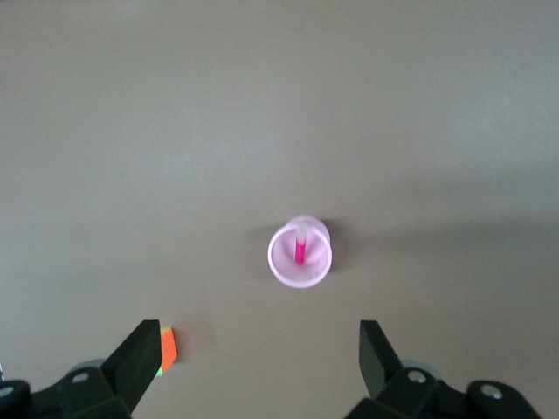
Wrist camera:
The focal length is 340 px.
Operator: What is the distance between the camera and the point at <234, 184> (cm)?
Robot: Somewhere near 57.4 cm.
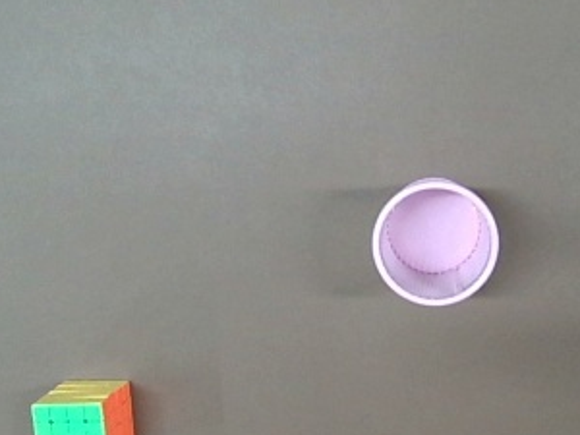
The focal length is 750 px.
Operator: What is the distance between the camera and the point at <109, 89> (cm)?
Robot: Somewhere near 65.8 cm.
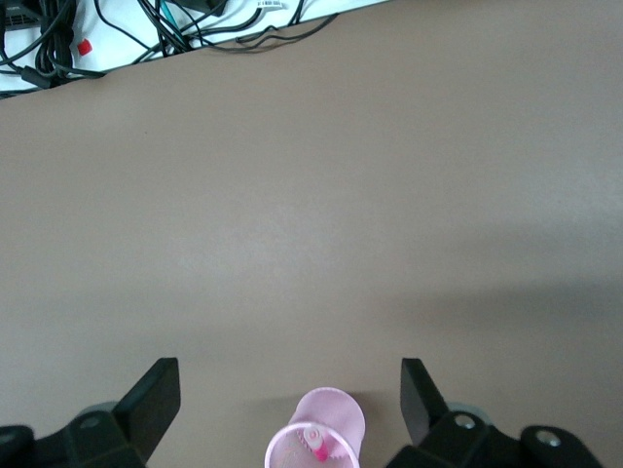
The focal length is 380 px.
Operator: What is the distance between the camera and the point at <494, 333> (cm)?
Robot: Somewhere near 40.4 cm.
